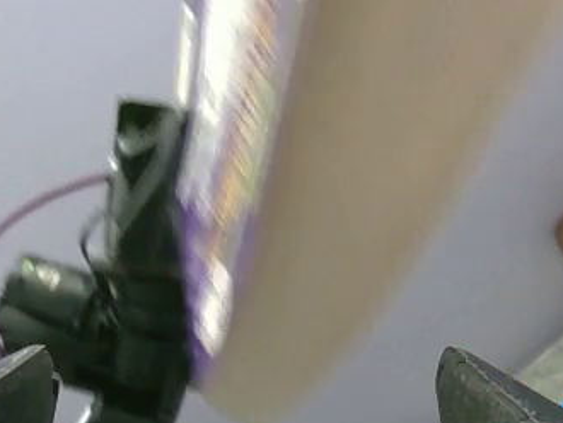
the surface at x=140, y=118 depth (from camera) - 17 inches.
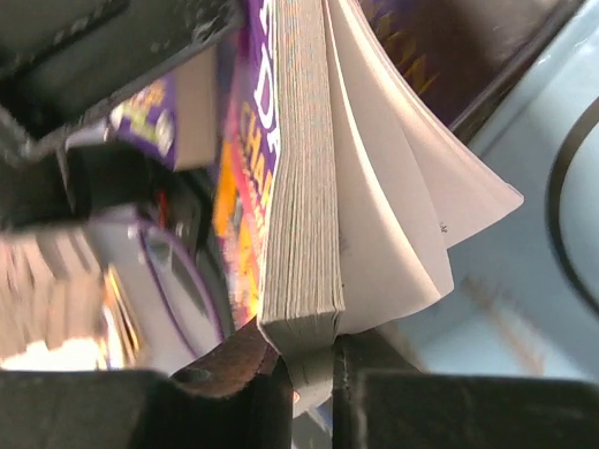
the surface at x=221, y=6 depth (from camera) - 6 inches.
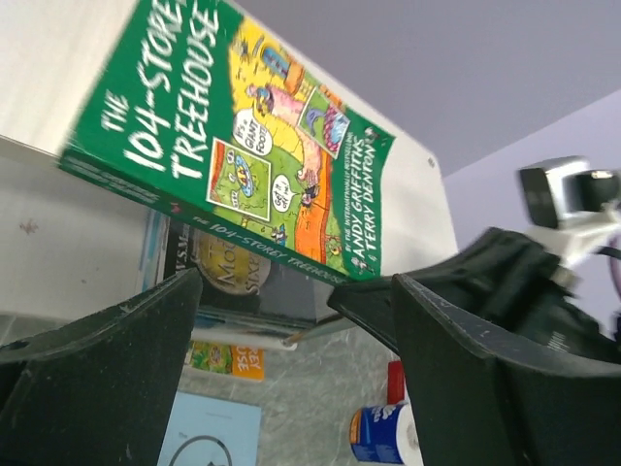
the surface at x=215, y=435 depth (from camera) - 20 inches.
